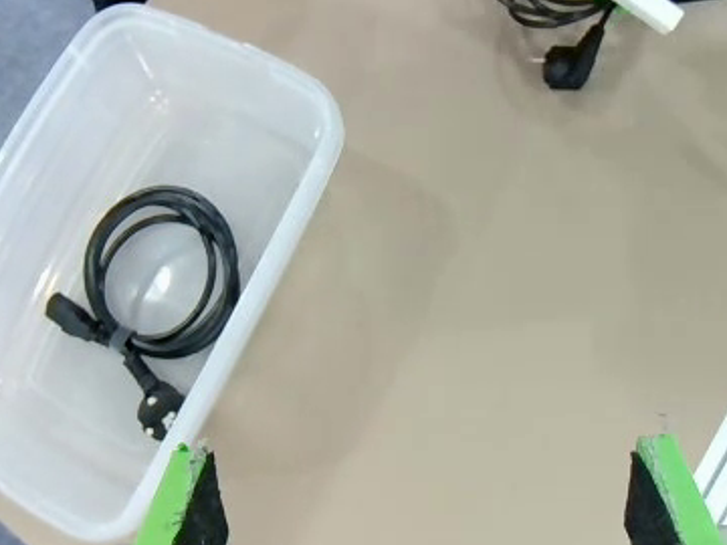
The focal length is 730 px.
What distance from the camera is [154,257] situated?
22.02 inches

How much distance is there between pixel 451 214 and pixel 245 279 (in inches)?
6.45

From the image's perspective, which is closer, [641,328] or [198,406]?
[198,406]

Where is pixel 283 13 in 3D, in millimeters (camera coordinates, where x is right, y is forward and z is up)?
(-71, 602, 222)

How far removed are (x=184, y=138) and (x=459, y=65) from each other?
231 millimetres

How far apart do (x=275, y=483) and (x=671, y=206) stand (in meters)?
0.375

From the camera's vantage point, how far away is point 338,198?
0.566m

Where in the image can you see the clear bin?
(269, 107)

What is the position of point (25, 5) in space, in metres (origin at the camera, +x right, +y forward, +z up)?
(-0.872, 1.652, 0.673)

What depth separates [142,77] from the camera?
21.44 inches

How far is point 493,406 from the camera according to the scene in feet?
1.730

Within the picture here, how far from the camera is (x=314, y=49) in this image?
1.944ft

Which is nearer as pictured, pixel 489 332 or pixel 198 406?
pixel 198 406

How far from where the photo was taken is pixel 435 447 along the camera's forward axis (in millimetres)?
525

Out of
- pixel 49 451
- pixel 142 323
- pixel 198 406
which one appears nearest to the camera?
pixel 198 406

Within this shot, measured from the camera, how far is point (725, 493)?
0.638m

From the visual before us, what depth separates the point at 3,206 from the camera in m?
0.479

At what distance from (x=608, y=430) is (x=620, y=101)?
0.267 metres
